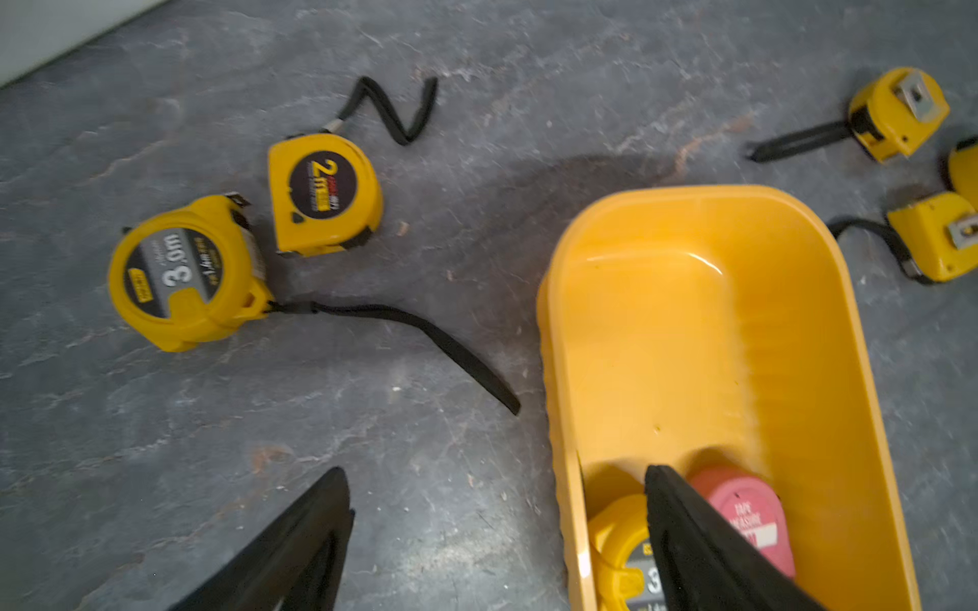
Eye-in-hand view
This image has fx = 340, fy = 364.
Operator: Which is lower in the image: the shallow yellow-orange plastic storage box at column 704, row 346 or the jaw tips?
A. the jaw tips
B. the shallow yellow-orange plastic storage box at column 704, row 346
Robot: A.
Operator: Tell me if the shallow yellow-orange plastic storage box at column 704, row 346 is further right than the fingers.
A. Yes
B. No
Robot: A.
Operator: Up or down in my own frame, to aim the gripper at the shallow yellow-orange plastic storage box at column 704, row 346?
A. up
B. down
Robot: B.
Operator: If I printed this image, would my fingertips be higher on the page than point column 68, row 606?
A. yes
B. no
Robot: A.
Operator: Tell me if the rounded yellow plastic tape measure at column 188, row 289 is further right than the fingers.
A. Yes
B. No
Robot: B.
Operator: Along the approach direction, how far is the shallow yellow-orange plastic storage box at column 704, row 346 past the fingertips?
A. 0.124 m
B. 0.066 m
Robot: A.
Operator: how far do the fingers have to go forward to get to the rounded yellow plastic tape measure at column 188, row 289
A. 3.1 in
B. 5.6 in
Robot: A.
